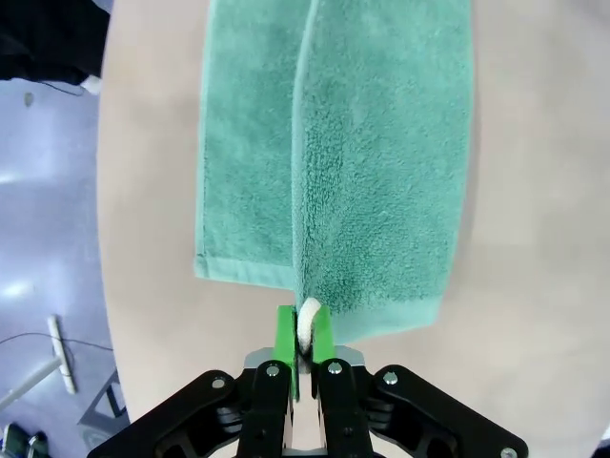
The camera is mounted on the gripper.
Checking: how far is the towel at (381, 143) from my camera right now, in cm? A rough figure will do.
22 centimeters.
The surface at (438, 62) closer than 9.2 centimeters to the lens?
No.
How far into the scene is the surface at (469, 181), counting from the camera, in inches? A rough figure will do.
9 inches.
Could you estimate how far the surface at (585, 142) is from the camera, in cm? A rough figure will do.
21 centimeters.
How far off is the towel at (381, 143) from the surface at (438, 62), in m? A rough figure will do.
0.08 meters.
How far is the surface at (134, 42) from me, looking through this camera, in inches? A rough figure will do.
10 inches.
